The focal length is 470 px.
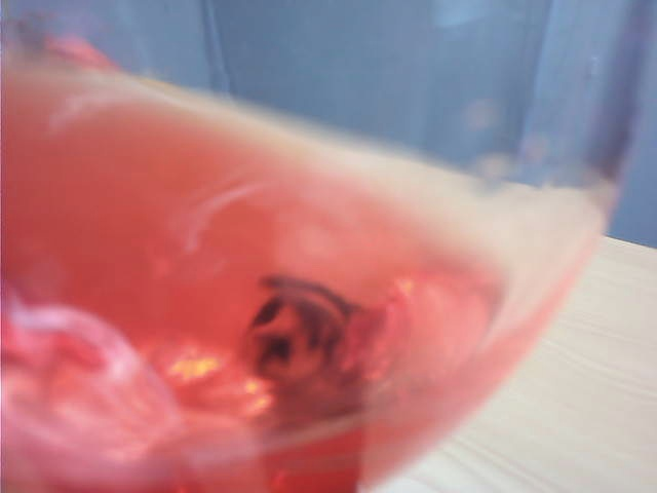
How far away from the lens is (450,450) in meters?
0.293

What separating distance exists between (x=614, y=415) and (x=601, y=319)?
106 millimetres

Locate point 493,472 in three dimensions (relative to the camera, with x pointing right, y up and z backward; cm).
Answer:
(9.4, -13.5, -27.9)

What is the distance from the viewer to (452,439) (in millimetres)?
299

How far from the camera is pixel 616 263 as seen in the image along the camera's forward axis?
1.542 ft

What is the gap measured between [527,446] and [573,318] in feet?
0.484

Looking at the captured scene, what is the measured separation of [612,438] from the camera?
29.6cm

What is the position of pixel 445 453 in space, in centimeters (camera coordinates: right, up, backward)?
(6.9, -12.9, -29.1)

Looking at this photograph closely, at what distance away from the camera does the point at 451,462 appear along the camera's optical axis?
0.935ft

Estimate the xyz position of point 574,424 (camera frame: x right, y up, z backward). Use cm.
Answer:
(15.6, -11.7, -30.6)

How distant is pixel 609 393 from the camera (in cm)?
32.7

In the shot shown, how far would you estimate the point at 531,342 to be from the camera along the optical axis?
373 millimetres

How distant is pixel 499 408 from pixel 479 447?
37mm

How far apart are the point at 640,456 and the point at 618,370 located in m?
0.076

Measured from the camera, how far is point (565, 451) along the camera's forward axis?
0.290 metres

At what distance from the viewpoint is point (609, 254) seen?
19.13 inches
